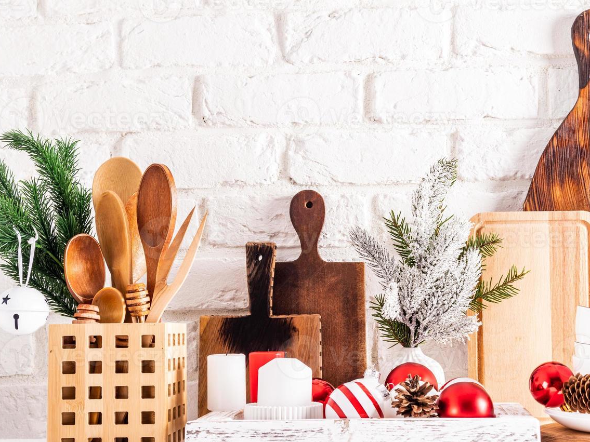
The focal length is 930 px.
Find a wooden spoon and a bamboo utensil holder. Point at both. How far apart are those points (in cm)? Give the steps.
Wooden spoon: pixel (156, 217), depth ≈ 96.6 cm
Bamboo utensil holder: pixel (116, 393), depth ≈ 90.9 cm
Offset across the image ≈ 17.5 cm
Depth offset = 96.6 - 90.9 = 5.7 cm
Straight-line distance = √(offset across the image² + depth offset²) = √(17.5² + 5.7²) = 18.4 cm
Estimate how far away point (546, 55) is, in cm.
112.0
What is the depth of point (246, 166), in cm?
112.8
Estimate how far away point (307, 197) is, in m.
1.094
